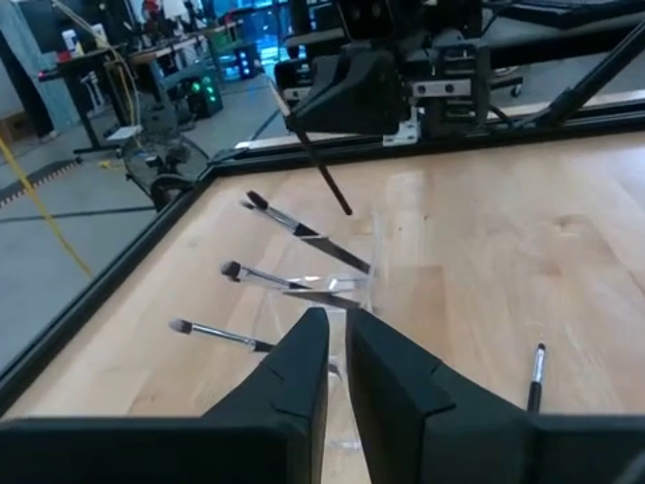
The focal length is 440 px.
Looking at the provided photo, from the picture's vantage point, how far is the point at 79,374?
354mm

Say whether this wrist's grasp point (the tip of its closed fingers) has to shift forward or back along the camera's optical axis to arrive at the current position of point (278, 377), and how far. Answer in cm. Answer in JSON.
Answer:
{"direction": "back", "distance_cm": 4.1}

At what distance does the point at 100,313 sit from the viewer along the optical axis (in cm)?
42.7

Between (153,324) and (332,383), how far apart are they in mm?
190

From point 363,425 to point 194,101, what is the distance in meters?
4.540

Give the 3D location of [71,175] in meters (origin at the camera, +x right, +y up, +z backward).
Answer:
(-2.307, 0.613, -3.826)

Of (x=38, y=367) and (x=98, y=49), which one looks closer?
(x=38, y=367)

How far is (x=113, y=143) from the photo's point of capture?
3.607 meters

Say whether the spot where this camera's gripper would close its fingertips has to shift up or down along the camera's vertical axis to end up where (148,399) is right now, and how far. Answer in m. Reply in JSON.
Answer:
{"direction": "down", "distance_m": 0.100}

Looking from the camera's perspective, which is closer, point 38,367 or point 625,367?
point 625,367

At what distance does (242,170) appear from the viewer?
69.9 cm

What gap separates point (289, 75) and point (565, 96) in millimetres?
397

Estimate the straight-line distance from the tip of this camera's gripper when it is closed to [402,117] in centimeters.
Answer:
24.4

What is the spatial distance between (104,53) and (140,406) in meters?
4.097

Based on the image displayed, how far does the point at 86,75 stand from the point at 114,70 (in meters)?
0.324

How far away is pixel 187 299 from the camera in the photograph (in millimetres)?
425

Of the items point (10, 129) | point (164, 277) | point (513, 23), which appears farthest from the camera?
point (10, 129)

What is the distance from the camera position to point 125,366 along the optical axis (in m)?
0.354

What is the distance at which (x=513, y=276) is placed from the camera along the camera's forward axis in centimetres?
37.3

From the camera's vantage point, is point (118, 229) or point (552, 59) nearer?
point (552, 59)

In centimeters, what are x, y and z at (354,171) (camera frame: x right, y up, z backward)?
(4.3, 10.0, -62.6)

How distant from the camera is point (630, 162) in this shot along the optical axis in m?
0.510

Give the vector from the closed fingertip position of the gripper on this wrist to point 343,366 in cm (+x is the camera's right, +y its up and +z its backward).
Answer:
(1.3, -7.0, -20.7)

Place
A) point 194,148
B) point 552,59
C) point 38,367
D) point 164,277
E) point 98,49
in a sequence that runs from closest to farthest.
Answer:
1. point 38,367
2. point 164,277
3. point 552,59
4. point 194,148
5. point 98,49

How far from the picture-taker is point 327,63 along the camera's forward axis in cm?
32.1

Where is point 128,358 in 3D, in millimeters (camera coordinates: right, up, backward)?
(-169, -101, -363)

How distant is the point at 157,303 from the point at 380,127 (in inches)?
10.87
